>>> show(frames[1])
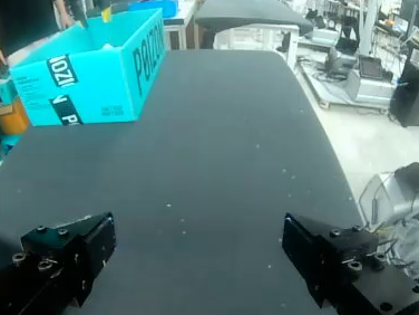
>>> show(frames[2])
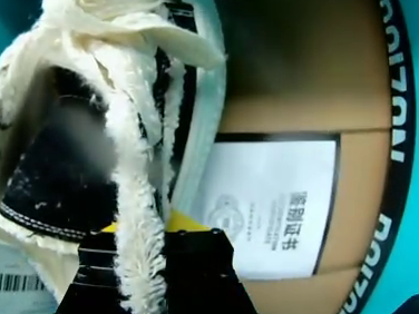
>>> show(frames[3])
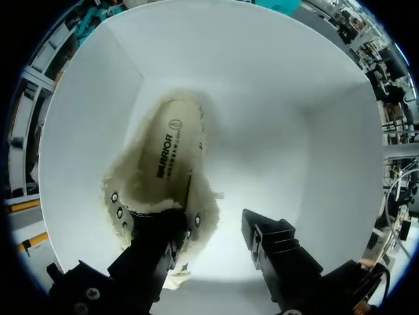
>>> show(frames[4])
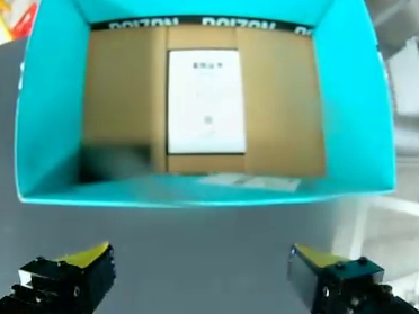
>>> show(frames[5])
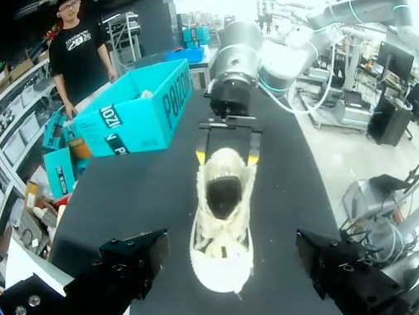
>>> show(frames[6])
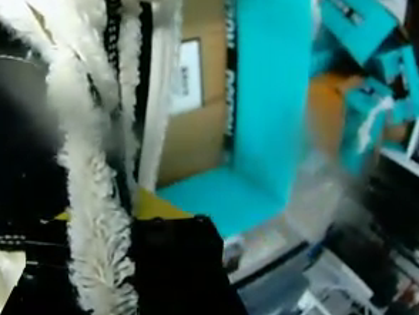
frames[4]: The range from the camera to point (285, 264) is 34.7 cm.
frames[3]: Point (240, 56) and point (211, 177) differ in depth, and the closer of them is point (240, 56).
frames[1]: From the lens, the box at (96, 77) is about 36.6 cm away.
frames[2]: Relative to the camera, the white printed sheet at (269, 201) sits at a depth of 16.1 cm.
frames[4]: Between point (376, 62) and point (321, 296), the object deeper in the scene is point (376, 62).
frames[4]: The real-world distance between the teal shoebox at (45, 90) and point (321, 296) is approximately 32.1 cm.
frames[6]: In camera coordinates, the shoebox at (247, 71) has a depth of 43.5 cm.
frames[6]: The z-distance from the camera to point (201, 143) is 51.9 cm.
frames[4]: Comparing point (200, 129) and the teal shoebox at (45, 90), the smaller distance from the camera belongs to the teal shoebox at (45, 90).
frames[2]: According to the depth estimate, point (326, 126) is 14.6 cm from the camera.
